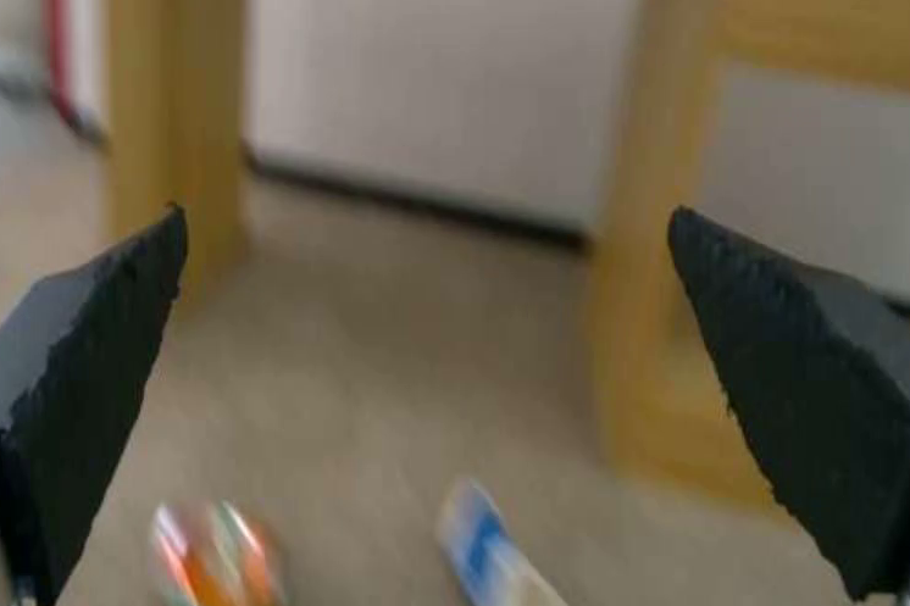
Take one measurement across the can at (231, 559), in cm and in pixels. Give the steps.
True size ≈ 10.7 cm
Edge pixels: (155, 563), (279, 557)
Size in pixels = √((279 - 155)² + (563 - 557)²) = 124 px
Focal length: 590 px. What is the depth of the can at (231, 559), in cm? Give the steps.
Depth = focal length · true size / size in pixels = 590 · 10.7 / 124 = 50.9 cm
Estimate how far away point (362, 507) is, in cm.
62.7
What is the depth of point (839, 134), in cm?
110.8
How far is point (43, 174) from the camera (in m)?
1.22
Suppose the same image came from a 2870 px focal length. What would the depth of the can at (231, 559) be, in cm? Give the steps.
Depth = focal length · true size / size in pixels = 2870 · 10.7 / 124 = 247.7 cm
